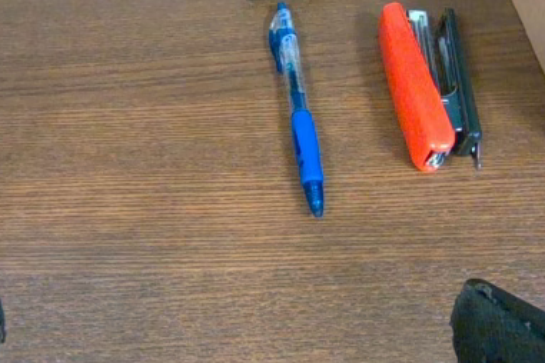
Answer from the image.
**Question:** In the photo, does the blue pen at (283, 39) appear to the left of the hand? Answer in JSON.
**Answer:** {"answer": false}

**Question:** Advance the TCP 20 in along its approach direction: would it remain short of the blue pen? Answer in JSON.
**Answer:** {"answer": false}

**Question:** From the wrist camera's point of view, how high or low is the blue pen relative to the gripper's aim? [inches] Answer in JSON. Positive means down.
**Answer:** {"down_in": -0.2}

